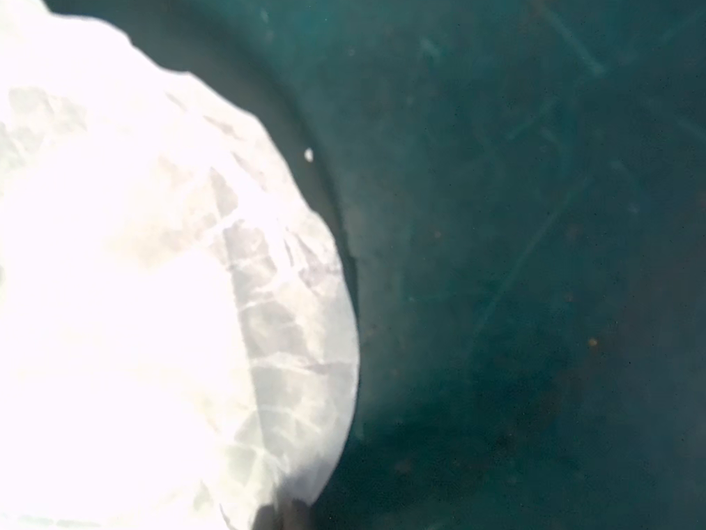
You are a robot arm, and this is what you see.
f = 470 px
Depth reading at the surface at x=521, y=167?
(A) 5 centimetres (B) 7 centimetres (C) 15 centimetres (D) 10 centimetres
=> (B)
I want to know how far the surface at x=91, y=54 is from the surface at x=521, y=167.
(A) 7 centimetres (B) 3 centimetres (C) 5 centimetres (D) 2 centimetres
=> (A)
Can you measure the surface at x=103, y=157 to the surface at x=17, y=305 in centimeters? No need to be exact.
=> 4 centimetres
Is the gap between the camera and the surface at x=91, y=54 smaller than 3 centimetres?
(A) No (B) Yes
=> (A)
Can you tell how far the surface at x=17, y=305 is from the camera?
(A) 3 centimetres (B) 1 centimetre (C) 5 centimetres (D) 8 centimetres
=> (D)
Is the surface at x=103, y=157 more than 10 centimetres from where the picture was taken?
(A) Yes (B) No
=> (B)
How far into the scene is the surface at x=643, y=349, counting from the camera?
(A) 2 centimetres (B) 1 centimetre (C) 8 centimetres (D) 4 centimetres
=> (C)
